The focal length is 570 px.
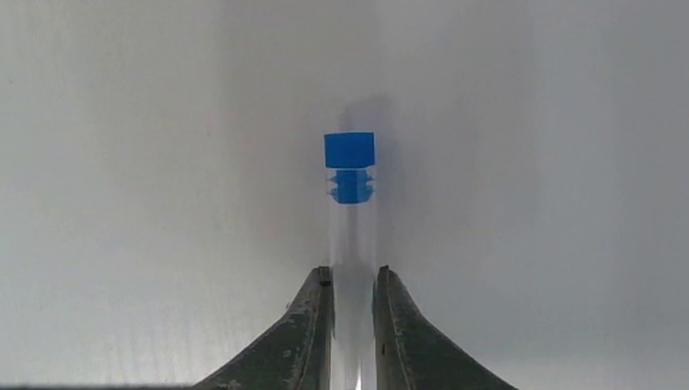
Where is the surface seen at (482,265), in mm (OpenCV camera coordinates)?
(38, 19, 153)

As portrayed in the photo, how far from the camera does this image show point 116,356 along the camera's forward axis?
16.2 centimetres

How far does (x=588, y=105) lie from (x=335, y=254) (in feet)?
0.253

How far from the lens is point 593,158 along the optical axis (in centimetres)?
14.8

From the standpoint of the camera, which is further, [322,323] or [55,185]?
[55,185]

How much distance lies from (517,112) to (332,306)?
70 mm

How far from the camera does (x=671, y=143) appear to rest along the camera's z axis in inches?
5.76

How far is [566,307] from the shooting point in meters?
0.153

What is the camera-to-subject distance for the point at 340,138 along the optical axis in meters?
0.138

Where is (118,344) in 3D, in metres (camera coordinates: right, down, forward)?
(-0.064, 0.043, 0.161)

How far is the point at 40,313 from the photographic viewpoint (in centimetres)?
16.1

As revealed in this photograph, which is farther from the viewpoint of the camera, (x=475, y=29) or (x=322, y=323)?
(x=475, y=29)

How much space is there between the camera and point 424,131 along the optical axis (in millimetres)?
149

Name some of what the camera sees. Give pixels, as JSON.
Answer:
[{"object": "clear blue-capped tube", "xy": [348, 163]}]

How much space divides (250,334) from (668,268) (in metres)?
0.117

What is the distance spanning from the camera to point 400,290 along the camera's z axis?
0.403ft
